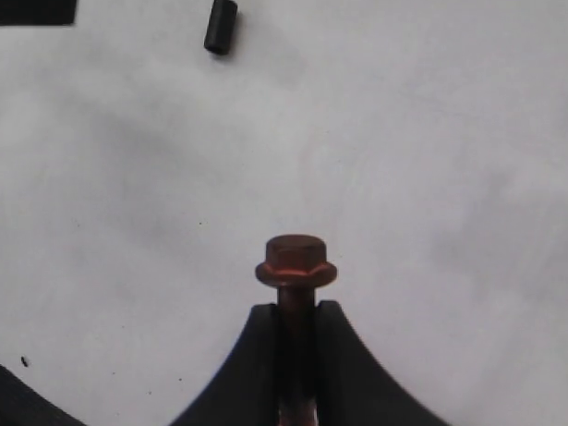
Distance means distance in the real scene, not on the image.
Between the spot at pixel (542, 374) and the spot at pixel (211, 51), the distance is 30.6 centimeters.
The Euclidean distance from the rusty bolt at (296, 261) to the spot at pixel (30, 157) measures 32.7 centimeters.
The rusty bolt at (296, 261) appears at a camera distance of 10.7 centimeters.
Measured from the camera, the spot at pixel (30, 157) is 35.9 centimeters away.
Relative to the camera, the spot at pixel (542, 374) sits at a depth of 28.2 centimeters.
